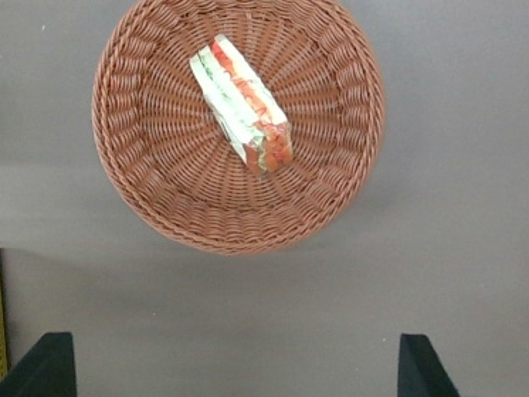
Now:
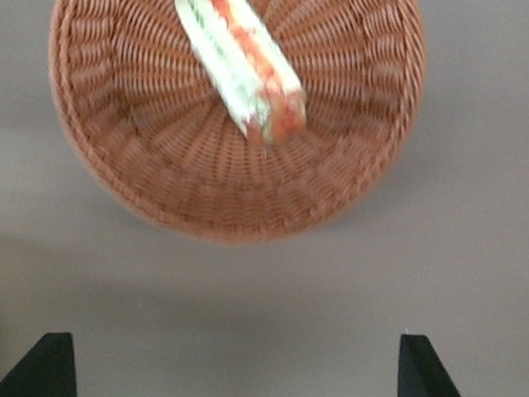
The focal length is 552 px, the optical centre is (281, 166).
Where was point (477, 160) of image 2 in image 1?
[434, 187]
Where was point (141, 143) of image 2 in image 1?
[160, 174]
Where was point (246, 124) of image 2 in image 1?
[245, 151]
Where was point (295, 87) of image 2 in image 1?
[283, 121]
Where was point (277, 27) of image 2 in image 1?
[269, 81]
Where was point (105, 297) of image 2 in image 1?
[124, 309]
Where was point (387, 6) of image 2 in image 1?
[354, 63]
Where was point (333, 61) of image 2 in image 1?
[314, 107]
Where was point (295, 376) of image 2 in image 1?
[288, 381]
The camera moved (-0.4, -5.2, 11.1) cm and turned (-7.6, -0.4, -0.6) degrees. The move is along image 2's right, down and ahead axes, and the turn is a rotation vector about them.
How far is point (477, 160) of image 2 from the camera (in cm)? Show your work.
In image 1: (434, 187)
Lens distortion: small
Corrected for the turn = (434, 187) rotated by (7.6, 0.4, 0.6) degrees = (439, 115)
Parallax in y = 115 - 160 = -45 px
Pixels from centre = 115 - 166 = -51 px
Depth = (focal length · move down - pixels from centre · move ahead) / parallax = (552 · (-5.2) - (-51) · 11.1) / (-45) = (-2870.4 - (-566.1)) / (-45) = -2304.3 / (-45) = 51.2 cm
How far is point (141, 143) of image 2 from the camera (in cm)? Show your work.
In image 1: (160, 174)
Lens distortion: small
Corrected for the turn = (160, 174) rotated by (7.6, 0.4, 0.6) degrees = (164, 99)
Parallax in y = 99 - 143 = -44 px
Pixels from centre = 99 - 166 = -67 px
Depth = (focal length · move down - pixels from centre · move ahead) / parallax = (552 · (-5.2) - (-67) · 11.1) / (-44) = (-2870.4 - (-743.7)) / (-44) = -2126.7 / (-44) = 48.3 cm
